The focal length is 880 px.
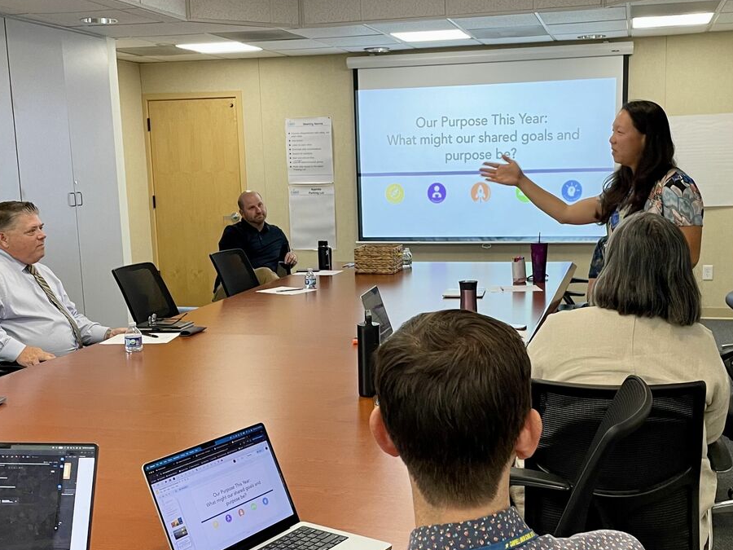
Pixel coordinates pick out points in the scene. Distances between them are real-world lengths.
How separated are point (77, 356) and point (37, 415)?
90cm

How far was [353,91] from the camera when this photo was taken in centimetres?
835

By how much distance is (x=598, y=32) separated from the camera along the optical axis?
7.23 m

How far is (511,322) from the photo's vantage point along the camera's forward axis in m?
3.68

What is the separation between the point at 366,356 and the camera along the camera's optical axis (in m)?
2.64

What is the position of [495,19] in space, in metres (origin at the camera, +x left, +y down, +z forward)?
(-0.95, -1.87, 6.58)

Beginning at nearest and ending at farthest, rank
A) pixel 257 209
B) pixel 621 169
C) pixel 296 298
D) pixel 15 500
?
pixel 15 500, pixel 621 169, pixel 296 298, pixel 257 209

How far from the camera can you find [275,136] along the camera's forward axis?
28.0ft

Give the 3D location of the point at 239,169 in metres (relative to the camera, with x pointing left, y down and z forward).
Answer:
(1.23, -1.01, 8.66)

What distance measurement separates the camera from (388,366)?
3.25 ft

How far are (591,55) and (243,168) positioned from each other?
3388mm

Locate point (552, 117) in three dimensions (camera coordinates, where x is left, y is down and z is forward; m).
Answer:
(-1.65, -1.39, 7.87)

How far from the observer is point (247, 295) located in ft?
16.2

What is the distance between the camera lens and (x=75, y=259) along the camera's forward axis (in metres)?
6.59

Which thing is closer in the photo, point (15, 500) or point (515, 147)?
point (15, 500)

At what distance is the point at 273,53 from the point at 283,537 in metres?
7.08

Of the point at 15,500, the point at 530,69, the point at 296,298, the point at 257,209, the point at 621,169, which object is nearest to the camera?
the point at 15,500

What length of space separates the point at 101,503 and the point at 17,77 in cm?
485

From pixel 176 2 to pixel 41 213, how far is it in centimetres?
174

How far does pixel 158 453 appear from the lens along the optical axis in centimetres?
218

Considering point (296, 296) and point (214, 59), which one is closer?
point (296, 296)

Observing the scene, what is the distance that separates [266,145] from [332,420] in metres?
6.44

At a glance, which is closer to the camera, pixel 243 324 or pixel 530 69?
pixel 243 324
